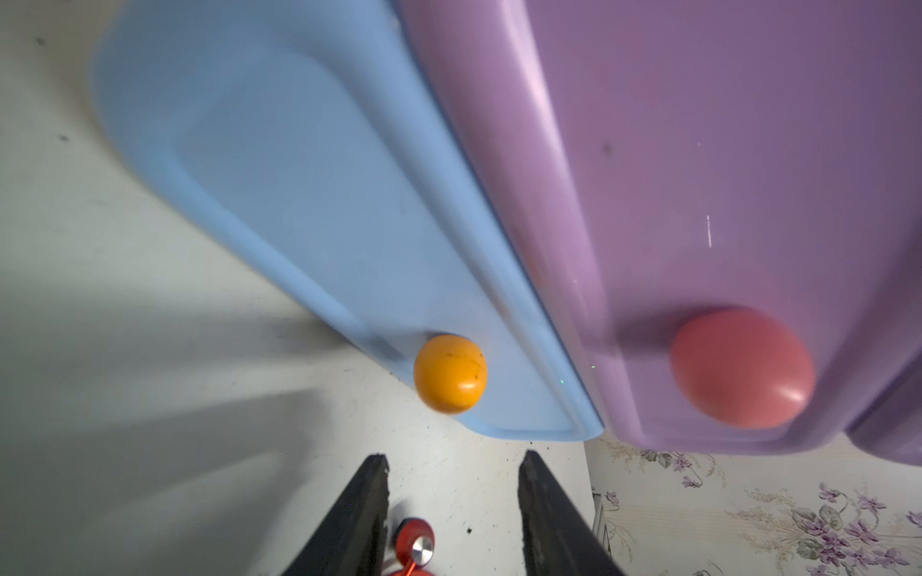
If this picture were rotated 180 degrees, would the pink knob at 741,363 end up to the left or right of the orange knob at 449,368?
left
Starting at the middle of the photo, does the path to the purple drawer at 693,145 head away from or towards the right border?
towards
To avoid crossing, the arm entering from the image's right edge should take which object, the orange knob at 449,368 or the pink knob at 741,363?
the pink knob
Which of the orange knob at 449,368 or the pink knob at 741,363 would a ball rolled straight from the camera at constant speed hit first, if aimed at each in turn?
the pink knob
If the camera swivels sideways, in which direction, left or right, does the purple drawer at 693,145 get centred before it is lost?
right
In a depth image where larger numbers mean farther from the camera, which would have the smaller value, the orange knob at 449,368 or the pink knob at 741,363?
the pink knob
